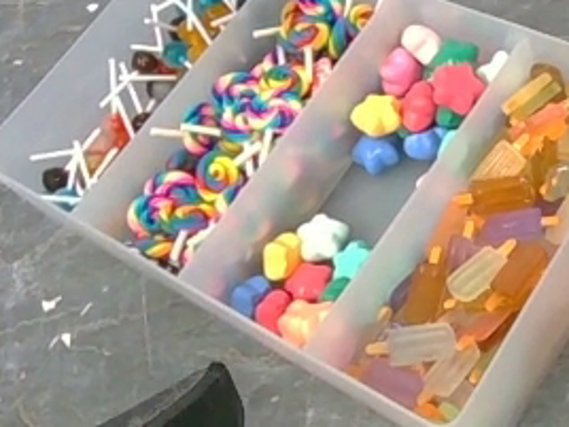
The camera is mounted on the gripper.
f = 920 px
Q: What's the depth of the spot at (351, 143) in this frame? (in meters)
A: Approximately 0.453 meters
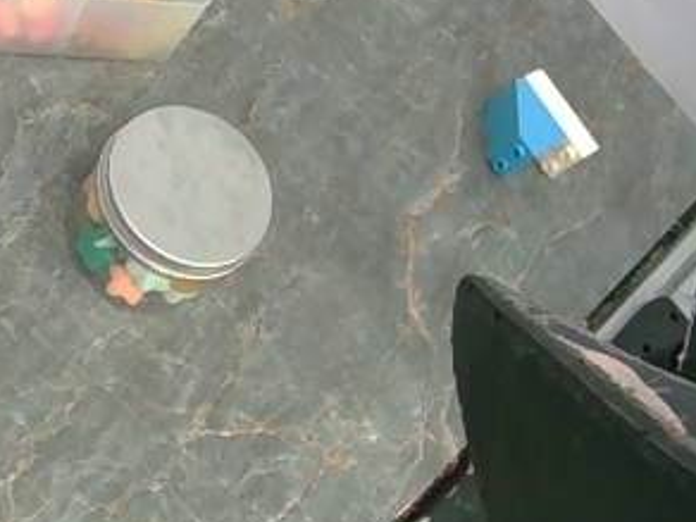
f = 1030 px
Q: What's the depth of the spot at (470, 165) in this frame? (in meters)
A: Approximately 0.674 meters
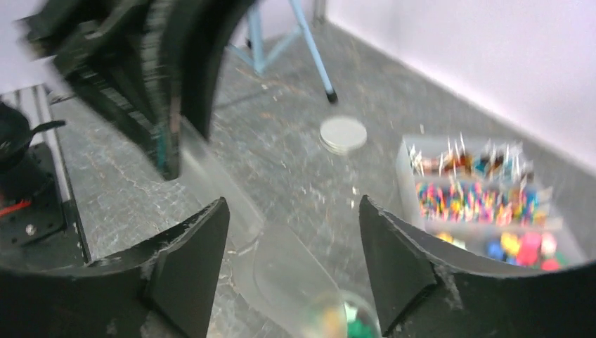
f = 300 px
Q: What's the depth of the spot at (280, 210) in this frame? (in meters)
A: Approximately 0.434 meters
